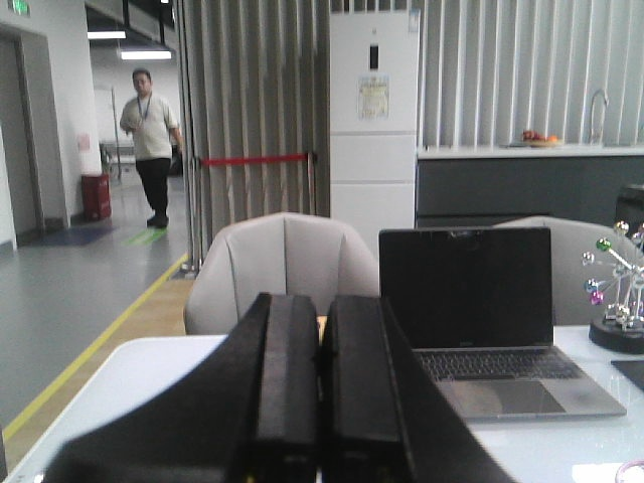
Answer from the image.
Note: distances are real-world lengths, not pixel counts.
**If I drew a straight line from the spot at (283, 421) to the spot at (561, 271), how long would it be?**
122.0 cm

**How far is the spot at (283, 421) from me, looking through this camera?**
7.6 cm

**Give me the depth of the spot at (337, 372).**
8.5 cm

**Check: the spot at (381, 340) nearer than 4.1 cm to camera?**
no

**What depth would a depth sensor at the camera report for the spot at (561, 271)?**
115.5 cm

